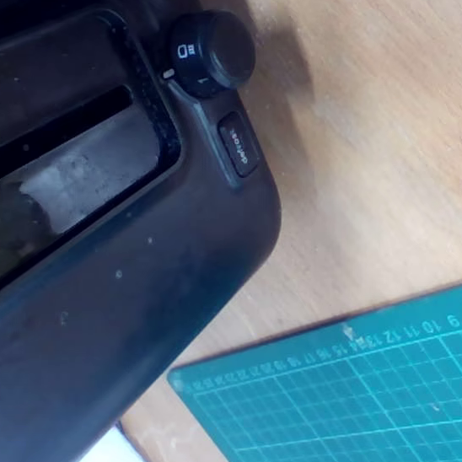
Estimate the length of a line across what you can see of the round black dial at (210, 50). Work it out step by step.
Real size ≈ 3.6 cm
Endpoints: (203, 11), (219, 93)
Size in pixels = √((219 - 203)² + (93 - 11)²) = 84 px
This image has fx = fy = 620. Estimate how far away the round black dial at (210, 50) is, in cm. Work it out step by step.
Distance from the camera = focal length · real size / size in pixels = 620 · 3.6 / 84 = 26.6 cm
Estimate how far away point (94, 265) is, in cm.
23.0
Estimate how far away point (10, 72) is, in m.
0.216
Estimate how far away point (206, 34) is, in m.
0.270
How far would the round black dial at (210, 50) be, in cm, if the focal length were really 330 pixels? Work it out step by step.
Distance from the camera = focal length · real size / size in pixels = 330 · 3.6 / 84 = 14.1 cm
